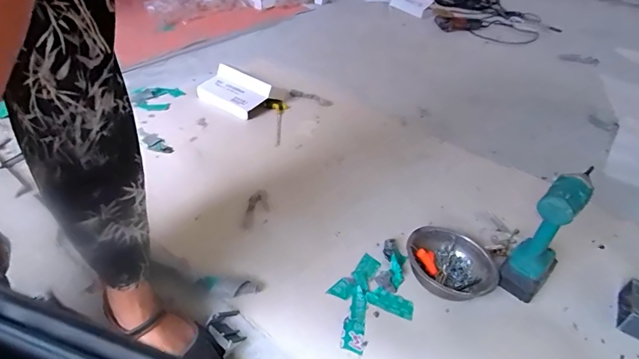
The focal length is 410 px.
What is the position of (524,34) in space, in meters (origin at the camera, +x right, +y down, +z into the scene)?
(1.047, -0.738, 2.095)

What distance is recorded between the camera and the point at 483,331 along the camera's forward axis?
30.94 inches

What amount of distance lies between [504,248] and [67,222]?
83.1 cm

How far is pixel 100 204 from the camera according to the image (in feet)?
1.751

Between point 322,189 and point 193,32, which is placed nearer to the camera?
point 322,189

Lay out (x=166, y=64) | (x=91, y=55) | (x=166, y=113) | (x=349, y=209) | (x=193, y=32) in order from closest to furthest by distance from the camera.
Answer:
(x=91, y=55)
(x=349, y=209)
(x=166, y=113)
(x=166, y=64)
(x=193, y=32)

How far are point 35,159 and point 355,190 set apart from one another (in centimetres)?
78.8

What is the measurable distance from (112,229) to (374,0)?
2.122 m

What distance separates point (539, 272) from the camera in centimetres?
78.3

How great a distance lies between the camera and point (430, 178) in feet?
3.753

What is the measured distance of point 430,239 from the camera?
0.904 m

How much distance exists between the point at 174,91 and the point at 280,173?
0.515m

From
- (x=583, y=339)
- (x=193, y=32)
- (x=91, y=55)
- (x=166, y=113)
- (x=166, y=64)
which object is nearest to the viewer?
(x=91, y=55)

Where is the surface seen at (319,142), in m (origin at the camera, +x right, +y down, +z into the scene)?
(-0.001, -0.111, 1.230)

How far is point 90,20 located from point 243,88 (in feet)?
2.857

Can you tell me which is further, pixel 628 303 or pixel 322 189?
pixel 322 189

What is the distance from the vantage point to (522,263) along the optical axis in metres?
0.800

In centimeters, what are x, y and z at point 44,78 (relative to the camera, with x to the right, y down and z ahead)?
(-27.7, -10.2, 41.3)

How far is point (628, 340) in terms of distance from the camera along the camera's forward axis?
774mm

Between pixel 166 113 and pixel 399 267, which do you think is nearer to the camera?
pixel 399 267

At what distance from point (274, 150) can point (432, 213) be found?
0.456 meters

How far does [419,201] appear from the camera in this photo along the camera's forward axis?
1097mm

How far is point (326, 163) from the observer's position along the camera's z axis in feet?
3.876
